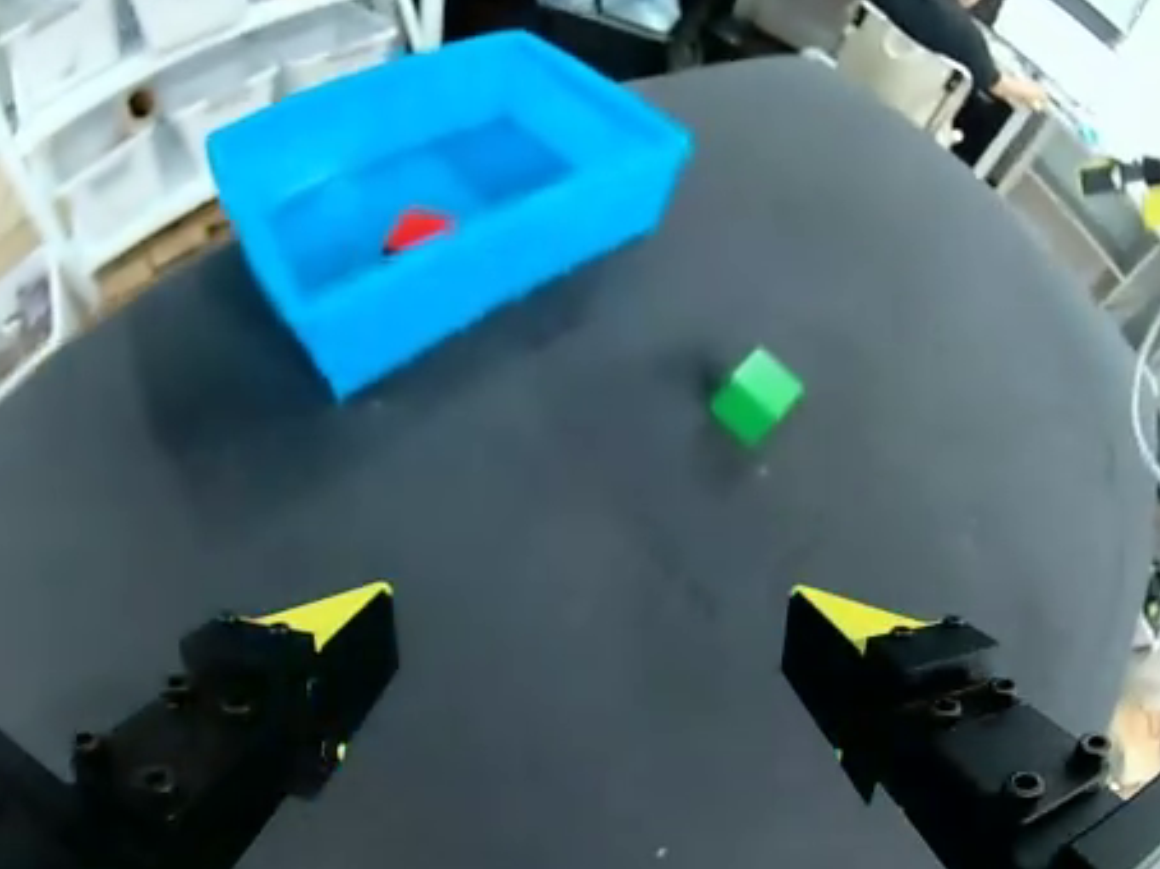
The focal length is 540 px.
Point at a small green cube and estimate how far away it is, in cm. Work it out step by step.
Position in the image: (762, 389)
Endpoints: (725, 426), (783, 368)
Apparent size = √((783 - 725)² + (426 - 368)²) = 82 px
Real size ≈ 4.1 cm
Depth = focal length · real size / apparent size = 540 · 4.1 / 82 = 27.0 cm
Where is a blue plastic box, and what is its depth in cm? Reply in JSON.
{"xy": [417, 121], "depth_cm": 31.6}
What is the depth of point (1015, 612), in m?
0.24
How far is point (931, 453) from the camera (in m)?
0.29
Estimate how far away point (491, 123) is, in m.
0.36
